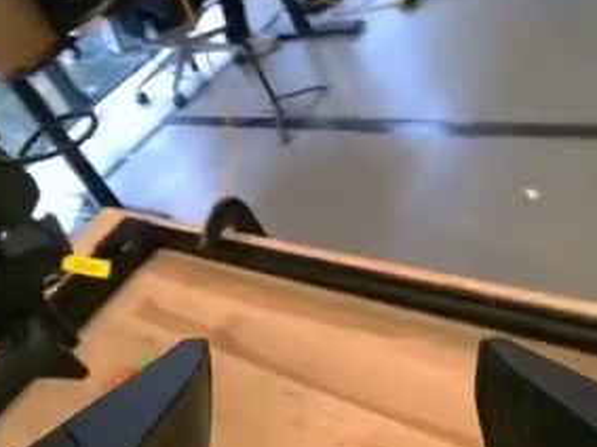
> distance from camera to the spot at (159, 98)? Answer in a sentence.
Its depth is about 3.9 m.
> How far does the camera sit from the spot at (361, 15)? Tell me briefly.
Maybe 3.5 m.
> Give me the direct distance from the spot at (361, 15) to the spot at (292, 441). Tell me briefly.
~3.2 m
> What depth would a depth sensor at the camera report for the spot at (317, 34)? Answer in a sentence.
It's 3.6 m away.
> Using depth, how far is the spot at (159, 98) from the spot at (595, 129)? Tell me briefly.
Approximately 2.5 m.
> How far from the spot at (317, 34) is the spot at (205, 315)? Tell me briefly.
Estimated: 3.1 m.
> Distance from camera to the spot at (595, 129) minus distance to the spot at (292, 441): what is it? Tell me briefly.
Roughly 1.5 m.
